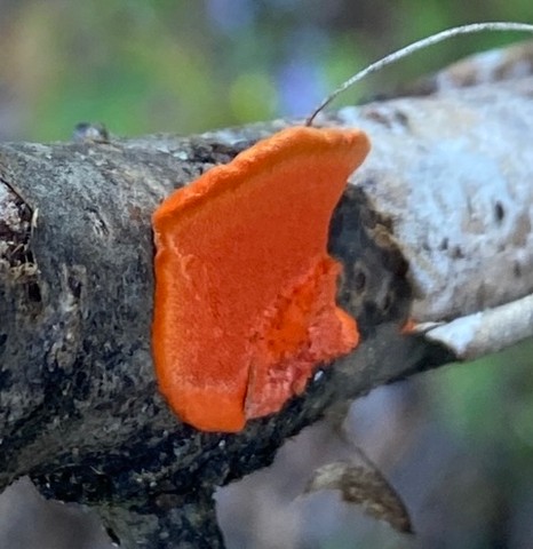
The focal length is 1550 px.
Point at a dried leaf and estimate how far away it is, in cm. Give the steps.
Location: (364, 491)
Edge pixels: (318, 468), (410, 518)
Apparent size = sqrt((410 - 318)^2 + (518 - 468)^2) = 105 px
Real size ≈ 1.7 cm
Distance from the camera = focal length * real size / apparent size = 1550 * 1.7 / 105 = 25.1 cm
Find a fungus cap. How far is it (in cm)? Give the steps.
Location: (251, 278)
Edge pixels: (203, 429), (301, 127)
Apparent size = sqrt((301 - 203)^2 + (429 - 127)^2) = 318 px
Real size ≈ 4.2 cm
Distance from the camera = focal length * real size / apparent size = 1550 * 4.2 / 318 = 20.5 cm
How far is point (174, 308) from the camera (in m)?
0.20
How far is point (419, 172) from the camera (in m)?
0.26
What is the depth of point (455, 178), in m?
0.26
